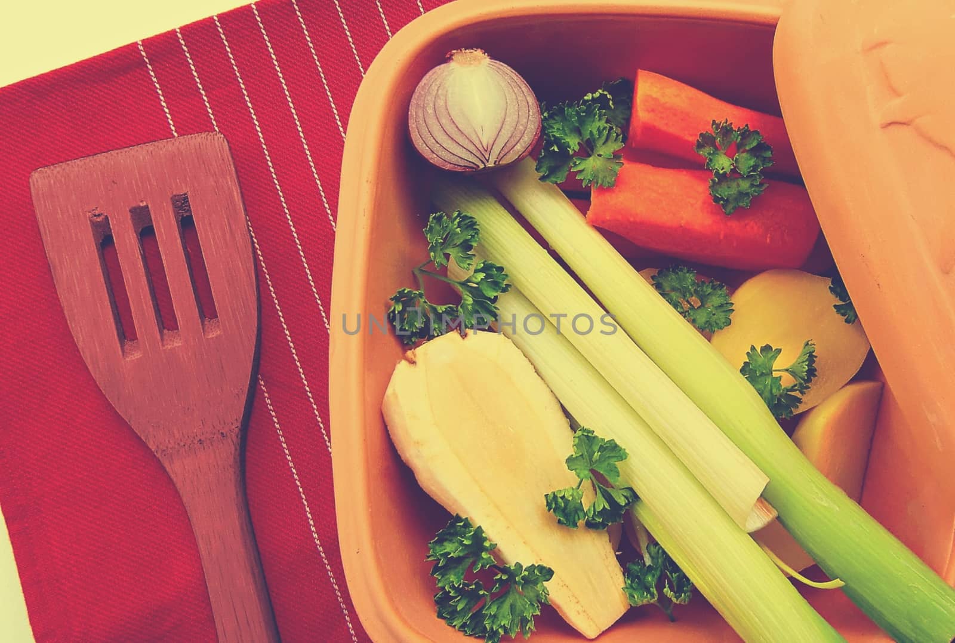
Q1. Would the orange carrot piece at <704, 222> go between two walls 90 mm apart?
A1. yes

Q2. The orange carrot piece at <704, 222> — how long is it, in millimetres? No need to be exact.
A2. Probably 102 mm.

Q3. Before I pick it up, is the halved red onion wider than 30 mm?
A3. yes

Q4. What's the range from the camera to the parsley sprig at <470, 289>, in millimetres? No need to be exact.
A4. 390 mm.

